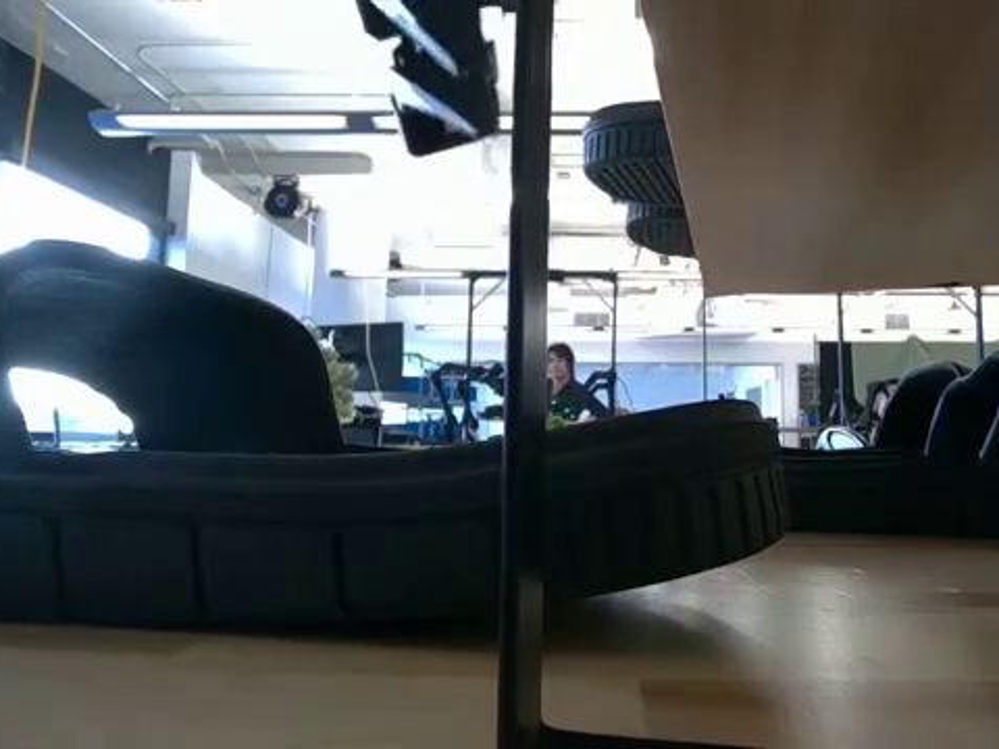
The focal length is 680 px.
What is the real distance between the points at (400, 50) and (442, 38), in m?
0.078
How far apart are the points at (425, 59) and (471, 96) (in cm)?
4.4
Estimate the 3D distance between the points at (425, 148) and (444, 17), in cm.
12.2
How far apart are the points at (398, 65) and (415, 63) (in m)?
0.009
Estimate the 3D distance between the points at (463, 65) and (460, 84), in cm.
4.6
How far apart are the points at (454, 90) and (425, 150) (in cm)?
8.6
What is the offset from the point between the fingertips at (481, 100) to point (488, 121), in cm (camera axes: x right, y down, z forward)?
0.1, 0.5, 1.3
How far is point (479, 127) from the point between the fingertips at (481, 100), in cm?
1.4
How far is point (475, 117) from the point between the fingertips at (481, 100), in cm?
1.5
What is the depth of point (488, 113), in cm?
32.8
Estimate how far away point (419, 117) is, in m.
0.415
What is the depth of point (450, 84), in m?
0.341
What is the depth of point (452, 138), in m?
0.418
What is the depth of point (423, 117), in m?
0.417
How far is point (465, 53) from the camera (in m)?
0.298
